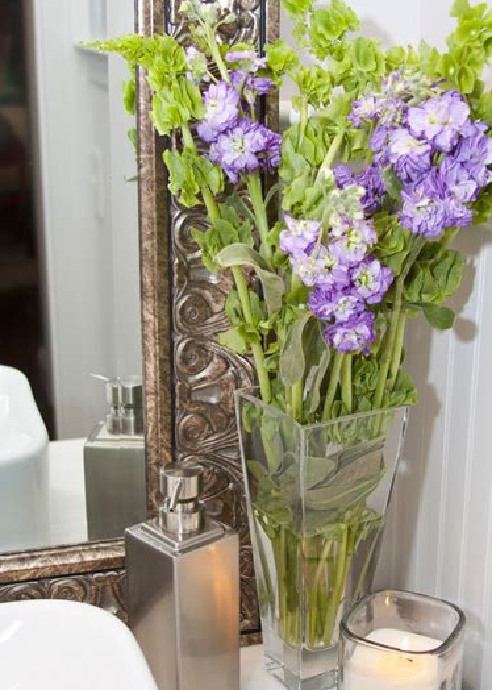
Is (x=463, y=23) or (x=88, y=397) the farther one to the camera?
(x=88, y=397)

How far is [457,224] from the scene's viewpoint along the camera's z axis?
2.47 feet

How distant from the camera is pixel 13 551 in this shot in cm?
93

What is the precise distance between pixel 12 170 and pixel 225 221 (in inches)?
7.0

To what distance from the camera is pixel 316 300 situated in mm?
752

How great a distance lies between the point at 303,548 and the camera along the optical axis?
873 mm

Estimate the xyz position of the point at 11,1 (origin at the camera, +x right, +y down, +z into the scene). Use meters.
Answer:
(-0.18, -0.27, 0.81)

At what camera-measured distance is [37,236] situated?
87 centimetres

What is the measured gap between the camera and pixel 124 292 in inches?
35.8

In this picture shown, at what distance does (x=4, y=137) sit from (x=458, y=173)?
362 mm

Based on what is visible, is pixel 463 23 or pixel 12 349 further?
pixel 12 349

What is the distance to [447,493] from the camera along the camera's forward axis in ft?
3.19

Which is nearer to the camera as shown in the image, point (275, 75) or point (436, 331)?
point (275, 75)

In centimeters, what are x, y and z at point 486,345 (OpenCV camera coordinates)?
(20, 0, 89)

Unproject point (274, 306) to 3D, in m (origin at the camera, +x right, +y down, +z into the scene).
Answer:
(0.02, -0.03, 0.82)

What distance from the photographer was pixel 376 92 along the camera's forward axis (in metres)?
0.75

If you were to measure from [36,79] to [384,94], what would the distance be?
288mm

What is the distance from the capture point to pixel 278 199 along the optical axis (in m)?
0.94

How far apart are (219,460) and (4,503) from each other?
197 mm

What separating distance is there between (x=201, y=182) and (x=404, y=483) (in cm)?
40

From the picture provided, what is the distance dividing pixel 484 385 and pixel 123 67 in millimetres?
406
